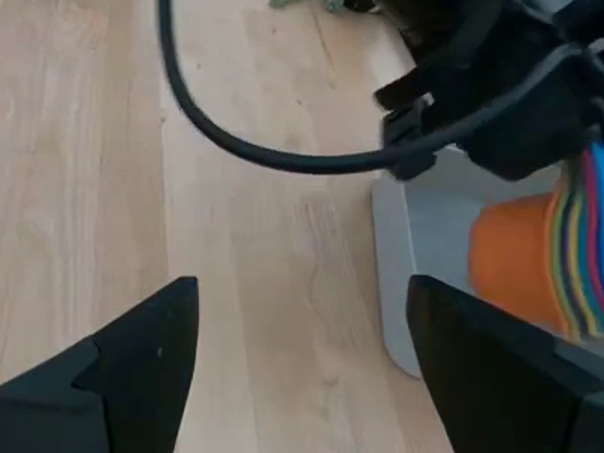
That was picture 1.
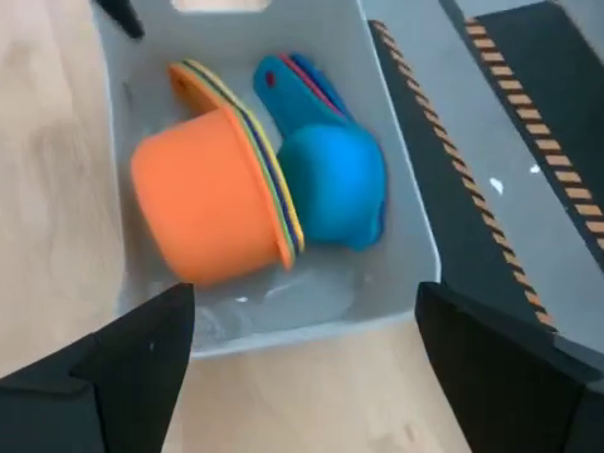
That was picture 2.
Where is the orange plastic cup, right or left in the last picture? Left
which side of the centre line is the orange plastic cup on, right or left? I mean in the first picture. Right
